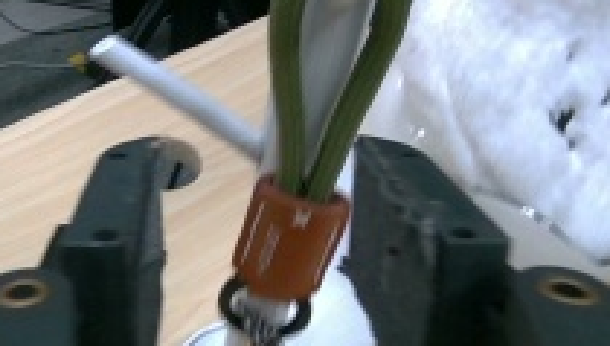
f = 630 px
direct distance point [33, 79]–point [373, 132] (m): 1.446
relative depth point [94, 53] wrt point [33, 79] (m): -1.369
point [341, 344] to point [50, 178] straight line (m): 0.183
